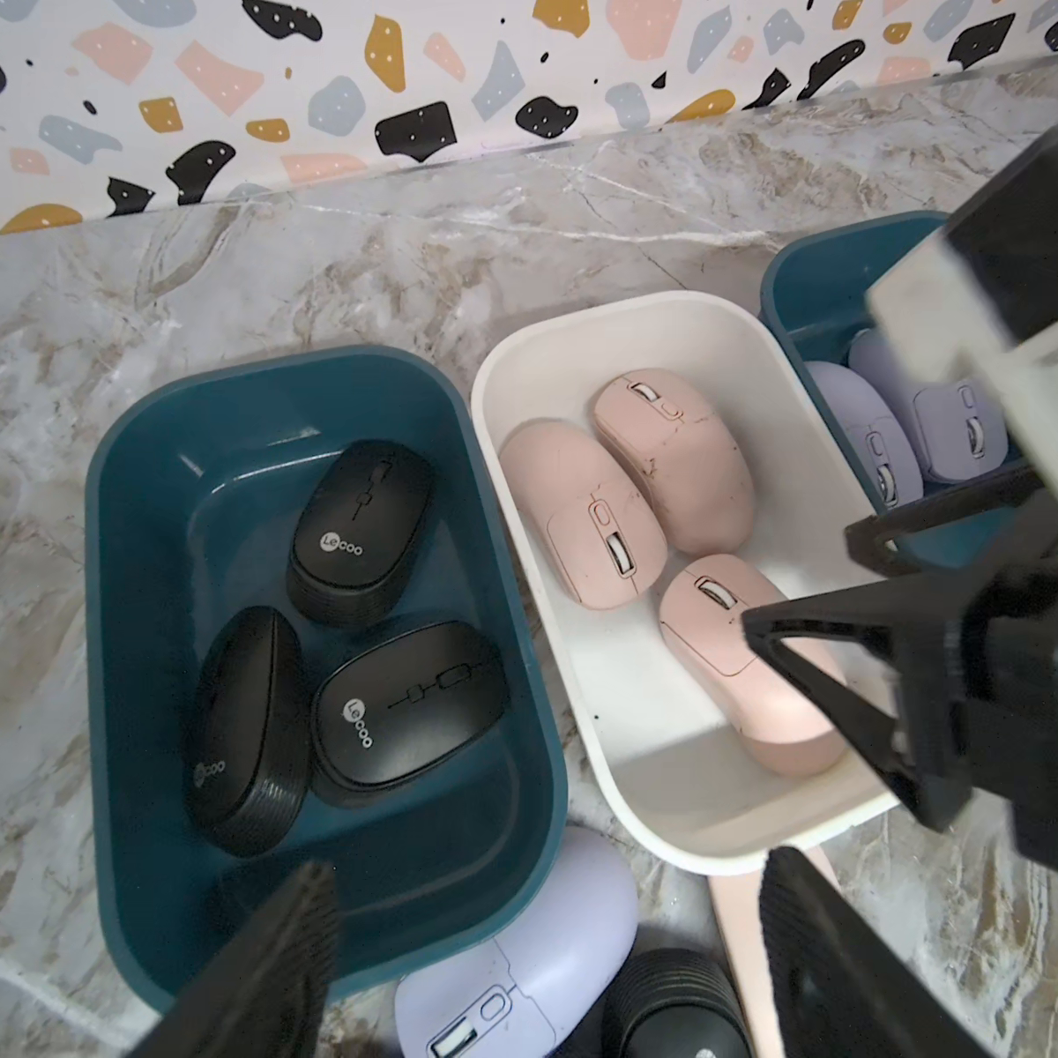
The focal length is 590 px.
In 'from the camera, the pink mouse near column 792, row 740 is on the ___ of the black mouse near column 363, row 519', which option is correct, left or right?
right

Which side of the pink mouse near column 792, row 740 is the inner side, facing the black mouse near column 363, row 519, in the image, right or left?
left

